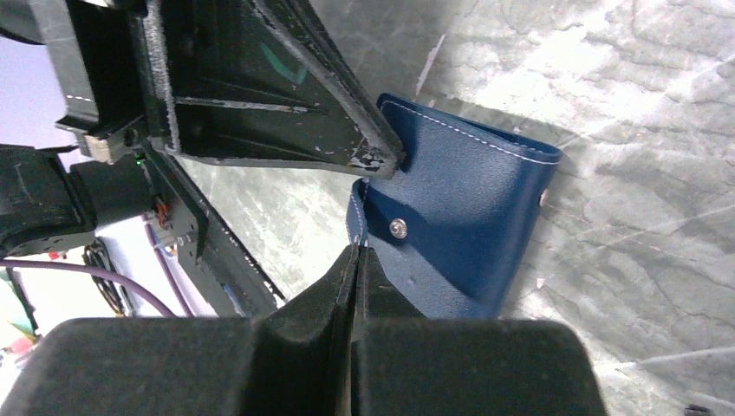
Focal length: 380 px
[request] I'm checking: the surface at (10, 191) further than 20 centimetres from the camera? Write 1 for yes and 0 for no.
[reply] 1
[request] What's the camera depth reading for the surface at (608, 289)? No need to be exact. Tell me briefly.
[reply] Around 13 centimetres.
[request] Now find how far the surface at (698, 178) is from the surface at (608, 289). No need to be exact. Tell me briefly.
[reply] About 4 centimetres.
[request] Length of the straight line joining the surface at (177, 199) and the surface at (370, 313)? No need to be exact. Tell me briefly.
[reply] Roughly 33 centimetres.
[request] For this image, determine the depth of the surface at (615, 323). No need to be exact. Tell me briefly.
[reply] Roughly 13 centimetres from the viewpoint.
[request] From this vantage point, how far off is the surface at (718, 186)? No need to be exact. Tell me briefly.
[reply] Around 10 centimetres.
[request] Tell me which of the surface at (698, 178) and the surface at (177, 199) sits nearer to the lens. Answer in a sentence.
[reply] I'd say the surface at (698, 178).
